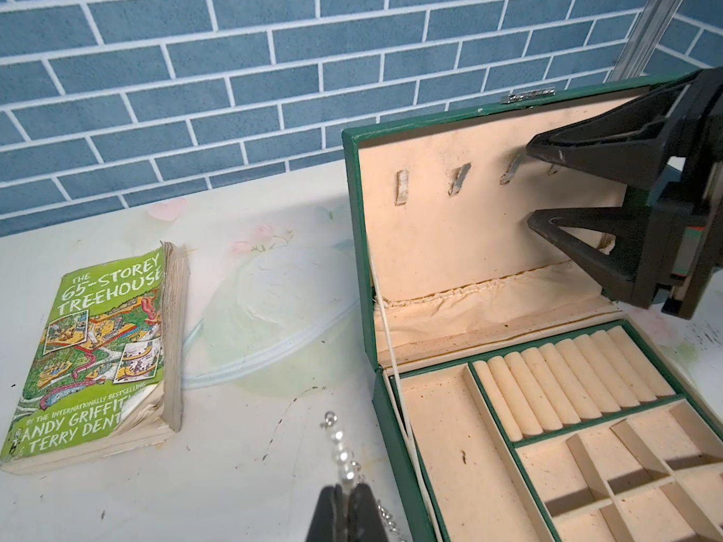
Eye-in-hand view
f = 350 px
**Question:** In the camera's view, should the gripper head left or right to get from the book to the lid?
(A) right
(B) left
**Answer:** A

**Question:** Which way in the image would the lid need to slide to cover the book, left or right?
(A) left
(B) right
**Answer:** A

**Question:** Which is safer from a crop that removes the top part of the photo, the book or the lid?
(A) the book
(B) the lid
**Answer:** A

